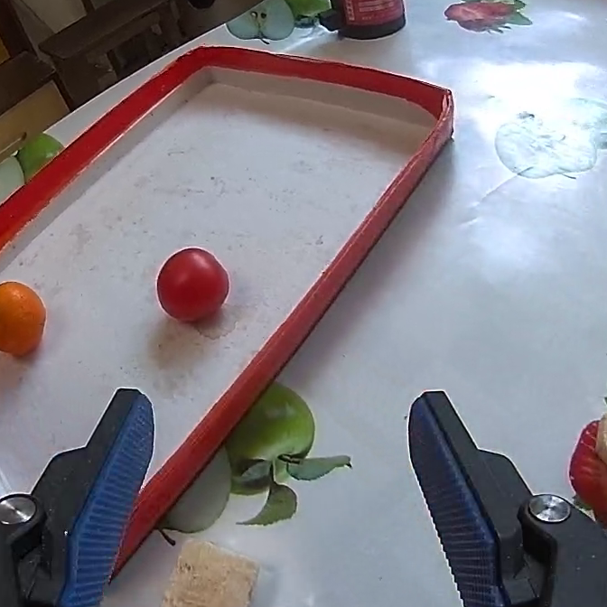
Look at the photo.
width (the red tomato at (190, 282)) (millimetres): 32
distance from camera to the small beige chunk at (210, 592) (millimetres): 153
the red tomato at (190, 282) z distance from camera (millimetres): 241
